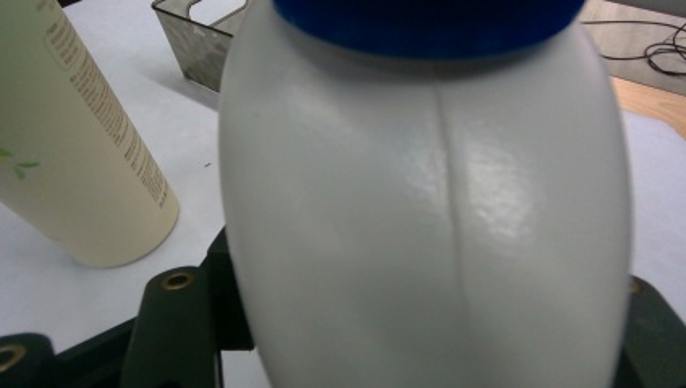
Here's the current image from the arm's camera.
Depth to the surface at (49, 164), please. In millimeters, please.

168 millimeters

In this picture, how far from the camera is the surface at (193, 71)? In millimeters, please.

357 millimeters

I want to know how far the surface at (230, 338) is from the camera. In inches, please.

3.0 inches

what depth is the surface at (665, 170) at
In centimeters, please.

29.3 centimeters

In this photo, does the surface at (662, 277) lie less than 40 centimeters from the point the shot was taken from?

yes

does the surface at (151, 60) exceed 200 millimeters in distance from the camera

yes

